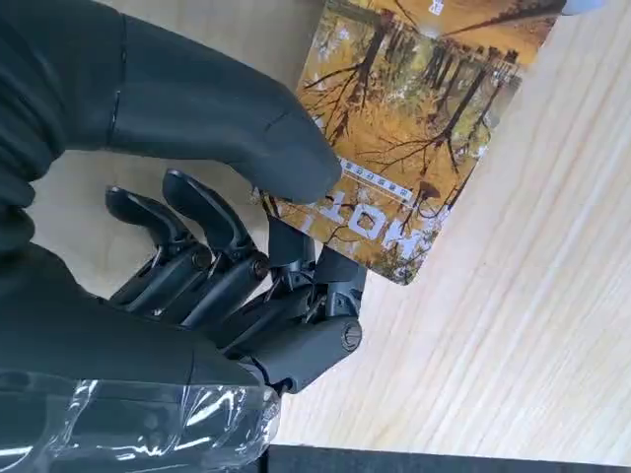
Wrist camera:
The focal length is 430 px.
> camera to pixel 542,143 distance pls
Pixel 542,143 sits 5.9 inches from the camera.
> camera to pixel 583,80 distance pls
Pixel 583,80 sits 5.5 inches from the camera.
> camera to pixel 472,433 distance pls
Pixel 472,433 sits 8.6 inches from the camera.
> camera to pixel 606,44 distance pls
Pixel 606,44 sits 5.4 inches from the camera.
